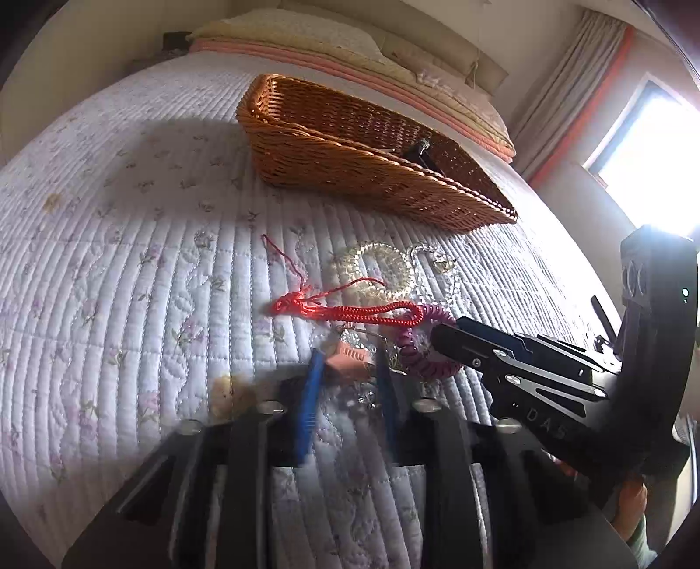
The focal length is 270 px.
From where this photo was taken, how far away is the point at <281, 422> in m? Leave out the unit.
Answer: 0.074
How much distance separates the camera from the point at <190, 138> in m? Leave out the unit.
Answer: 0.196
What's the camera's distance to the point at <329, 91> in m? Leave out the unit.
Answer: 0.251
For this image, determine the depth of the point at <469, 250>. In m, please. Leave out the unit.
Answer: 0.275
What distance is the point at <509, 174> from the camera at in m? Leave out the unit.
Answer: 0.953
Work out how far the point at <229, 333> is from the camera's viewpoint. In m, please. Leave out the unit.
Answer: 0.117
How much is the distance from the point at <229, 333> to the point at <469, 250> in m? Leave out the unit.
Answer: 0.254
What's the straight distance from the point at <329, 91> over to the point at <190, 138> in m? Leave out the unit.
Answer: 0.165
